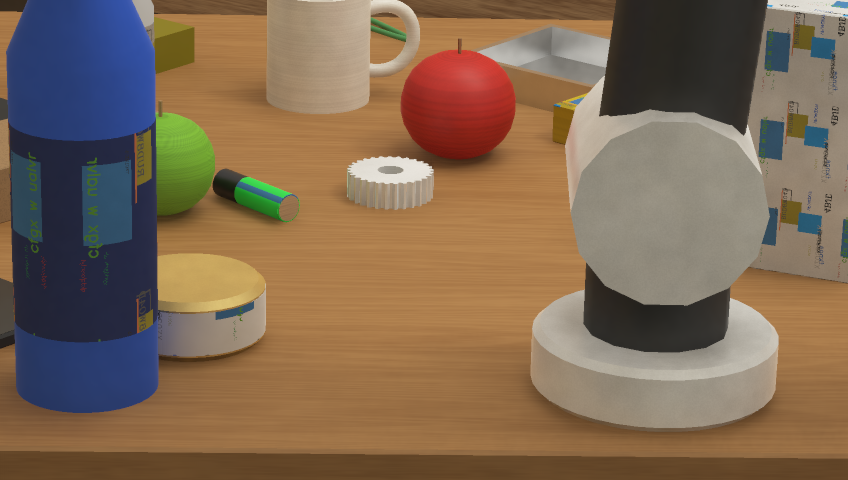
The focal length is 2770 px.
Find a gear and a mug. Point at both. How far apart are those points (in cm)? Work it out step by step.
Gear: at (390, 182), depth ≈ 175.7 cm
Mug: at (328, 52), depth ≈ 193.1 cm
Difference across the image ≈ 10.5 cm
Depth difference = 193.1 - 175.7 = 17.4 cm
Distance = √(difference across the image² + depth difference²) = √(10.5² + 17.4²) = 20.3 cm
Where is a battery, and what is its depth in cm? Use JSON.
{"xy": [256, 195], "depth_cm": 173.9}
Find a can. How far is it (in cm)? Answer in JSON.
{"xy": [208, 307], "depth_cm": 150.6}
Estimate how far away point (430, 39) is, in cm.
213.1
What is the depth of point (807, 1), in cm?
163.3
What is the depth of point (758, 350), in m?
1.460
